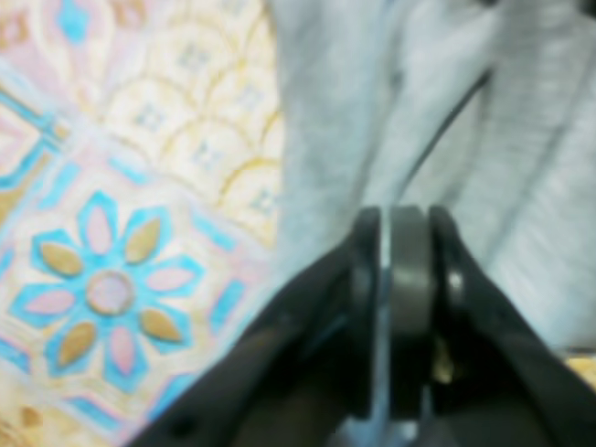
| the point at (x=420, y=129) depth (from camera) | 18.9 centimeters. |
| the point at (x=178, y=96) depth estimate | 21.2 centimeters. |
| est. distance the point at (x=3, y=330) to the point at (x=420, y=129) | 17.2 centimeters. |
